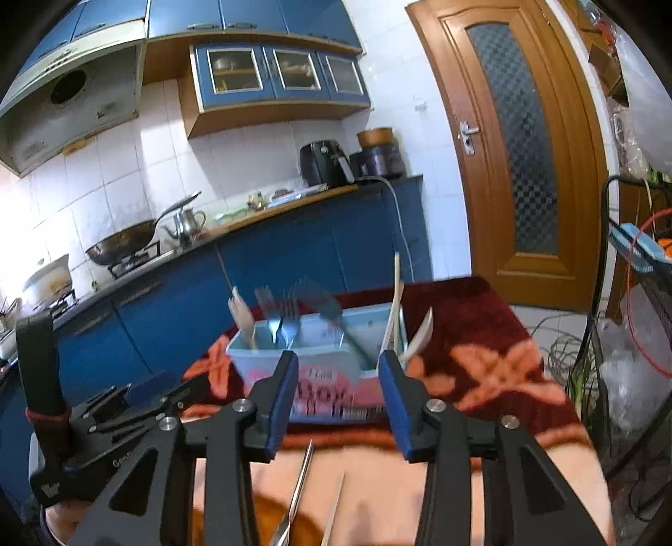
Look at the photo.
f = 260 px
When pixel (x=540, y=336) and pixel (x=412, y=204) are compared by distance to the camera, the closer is pixel (x=540, y=336).
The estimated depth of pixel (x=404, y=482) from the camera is 18cm.
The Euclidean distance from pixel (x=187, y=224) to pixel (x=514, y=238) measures 163cm.
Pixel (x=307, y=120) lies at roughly 141cm from the camera.
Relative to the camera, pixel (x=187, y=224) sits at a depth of 100cm.
